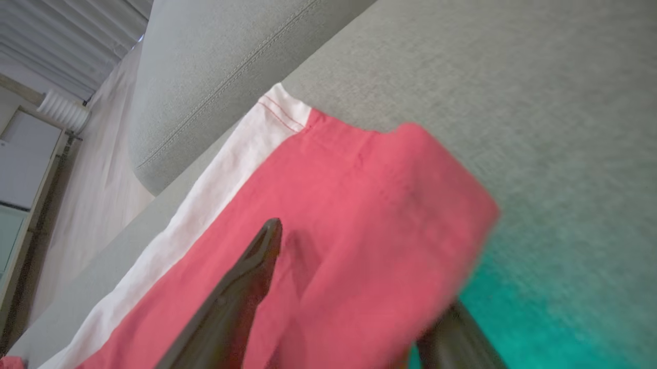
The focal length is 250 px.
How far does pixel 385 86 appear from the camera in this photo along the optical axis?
12.9 centimetres

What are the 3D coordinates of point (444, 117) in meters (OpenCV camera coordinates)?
(0.048, -0.036, 0.103)

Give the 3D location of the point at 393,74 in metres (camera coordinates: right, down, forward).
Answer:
(0.033, -0.067, 0.130)

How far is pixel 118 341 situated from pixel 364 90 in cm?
18.3

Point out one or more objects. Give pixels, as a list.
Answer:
- elastic waistband (349,205)

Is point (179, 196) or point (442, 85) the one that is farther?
point (179, 196)

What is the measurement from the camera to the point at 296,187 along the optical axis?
0.391 feet

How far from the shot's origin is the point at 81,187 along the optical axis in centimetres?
171.6

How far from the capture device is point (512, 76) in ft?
0.315

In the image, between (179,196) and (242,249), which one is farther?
(179,196)

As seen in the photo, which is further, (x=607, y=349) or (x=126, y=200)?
(x=126, y=200)

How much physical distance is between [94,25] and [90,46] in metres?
0.240

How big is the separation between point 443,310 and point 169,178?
1.440 feet

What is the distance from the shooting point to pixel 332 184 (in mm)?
111

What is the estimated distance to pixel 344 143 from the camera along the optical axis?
11.8cm

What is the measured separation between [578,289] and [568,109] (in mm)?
59

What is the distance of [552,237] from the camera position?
71 mm

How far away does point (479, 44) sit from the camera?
4.34 inches
